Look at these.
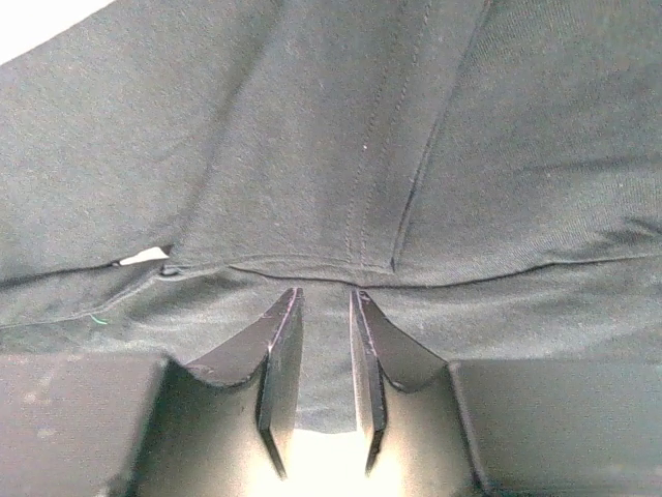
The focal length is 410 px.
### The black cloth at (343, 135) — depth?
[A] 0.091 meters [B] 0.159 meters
[B]

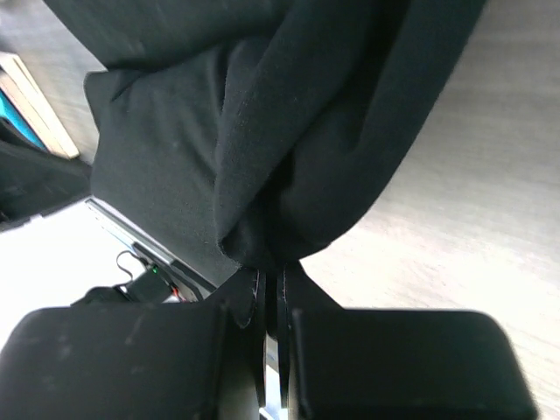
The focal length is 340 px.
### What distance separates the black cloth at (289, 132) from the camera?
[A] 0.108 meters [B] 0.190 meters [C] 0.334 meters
[A]

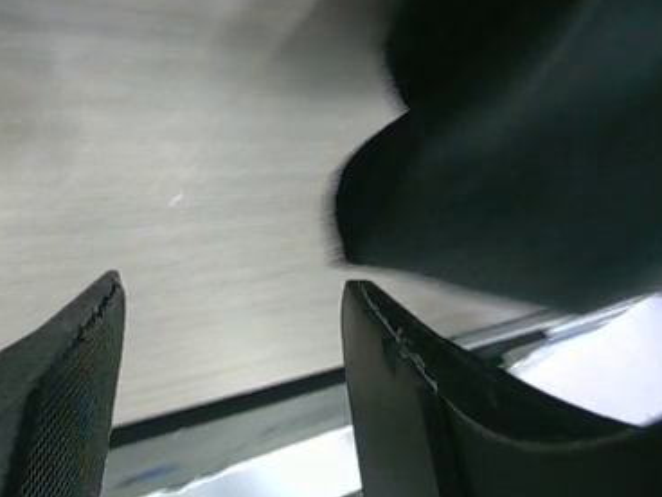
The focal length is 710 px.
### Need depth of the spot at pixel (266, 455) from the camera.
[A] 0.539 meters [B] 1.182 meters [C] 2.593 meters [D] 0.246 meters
[A]

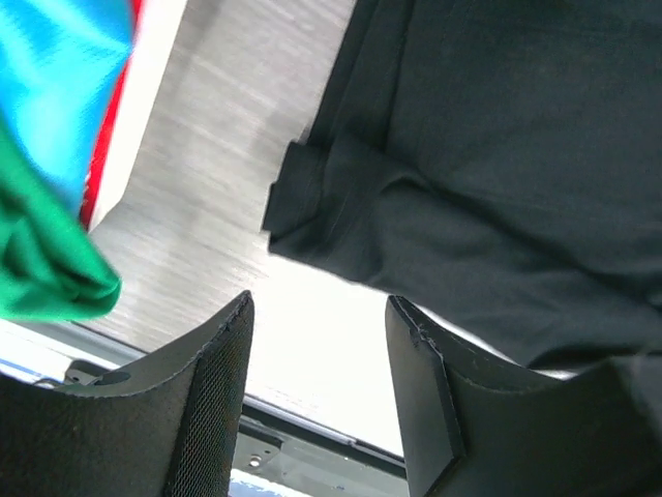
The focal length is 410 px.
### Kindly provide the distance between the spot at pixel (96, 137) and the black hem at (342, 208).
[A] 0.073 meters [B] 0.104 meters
[B]

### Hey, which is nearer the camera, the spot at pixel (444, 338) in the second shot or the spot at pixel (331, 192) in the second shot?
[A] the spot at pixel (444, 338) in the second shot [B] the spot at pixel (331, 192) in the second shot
[A]

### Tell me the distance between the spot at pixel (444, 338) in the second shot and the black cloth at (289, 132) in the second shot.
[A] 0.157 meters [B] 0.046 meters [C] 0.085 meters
[C]

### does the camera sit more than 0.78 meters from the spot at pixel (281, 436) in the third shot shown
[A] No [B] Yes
[A]

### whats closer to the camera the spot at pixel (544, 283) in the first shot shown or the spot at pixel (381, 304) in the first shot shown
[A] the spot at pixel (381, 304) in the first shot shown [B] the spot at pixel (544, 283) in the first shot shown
[B]

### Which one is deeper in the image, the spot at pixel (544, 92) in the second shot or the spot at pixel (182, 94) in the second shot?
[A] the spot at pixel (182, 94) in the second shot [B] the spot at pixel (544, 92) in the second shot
[A]

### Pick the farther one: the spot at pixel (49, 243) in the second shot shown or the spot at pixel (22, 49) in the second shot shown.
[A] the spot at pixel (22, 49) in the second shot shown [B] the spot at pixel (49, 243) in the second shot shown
[B]

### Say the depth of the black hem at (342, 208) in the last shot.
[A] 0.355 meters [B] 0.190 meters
[B]

